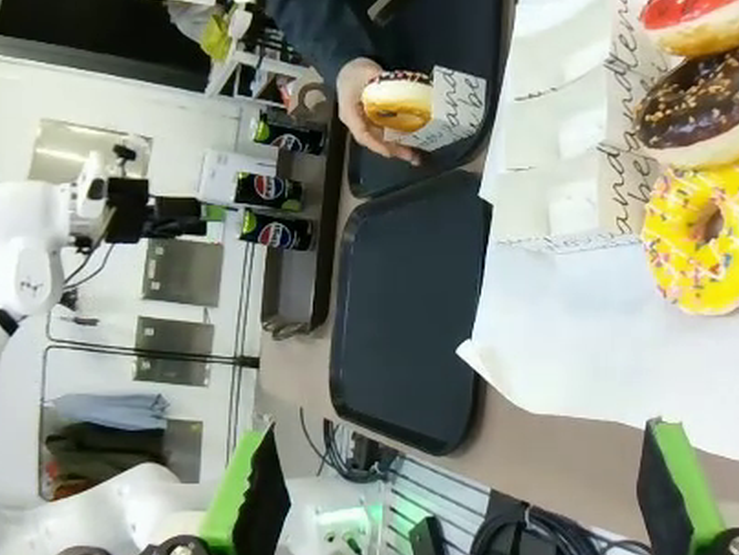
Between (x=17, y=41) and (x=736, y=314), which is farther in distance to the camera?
(x=17, y=41)

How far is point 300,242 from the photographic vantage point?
0.91m

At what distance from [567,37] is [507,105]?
2.74 inches

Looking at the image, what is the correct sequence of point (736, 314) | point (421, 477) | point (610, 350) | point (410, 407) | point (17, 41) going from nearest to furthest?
1. point (736, 314)
2. point (610, 350)
3. point (410, 407)
4. point (421, 477)
5. point (17, 41)

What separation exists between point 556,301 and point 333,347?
16.48 inches

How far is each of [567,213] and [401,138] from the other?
10.71 inches

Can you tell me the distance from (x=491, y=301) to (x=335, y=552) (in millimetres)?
674

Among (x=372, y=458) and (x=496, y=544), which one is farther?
(x=372, y=458)

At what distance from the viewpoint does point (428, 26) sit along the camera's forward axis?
2.154 ft

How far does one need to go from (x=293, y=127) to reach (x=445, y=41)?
34.9 cm

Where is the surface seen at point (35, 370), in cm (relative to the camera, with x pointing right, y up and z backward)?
(-188.8, -53.0, -343.1)

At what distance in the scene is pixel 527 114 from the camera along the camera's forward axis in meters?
0.45

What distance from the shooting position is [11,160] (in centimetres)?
339.8

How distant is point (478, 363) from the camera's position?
0.47 metres

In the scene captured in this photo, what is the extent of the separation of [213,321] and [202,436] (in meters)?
0.67

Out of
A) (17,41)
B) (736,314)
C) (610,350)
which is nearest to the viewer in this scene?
(736,314)

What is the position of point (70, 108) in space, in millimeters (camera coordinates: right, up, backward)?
(-1740, 946, -3513)

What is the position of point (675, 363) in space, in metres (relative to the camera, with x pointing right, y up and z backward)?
(0.170, -0.049, -0.344)

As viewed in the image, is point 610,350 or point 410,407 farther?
point 410,407

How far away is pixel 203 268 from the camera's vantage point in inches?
147.45

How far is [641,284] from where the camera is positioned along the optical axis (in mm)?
372

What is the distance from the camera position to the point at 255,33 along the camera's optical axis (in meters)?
2.23

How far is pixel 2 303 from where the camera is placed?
2.482 feet
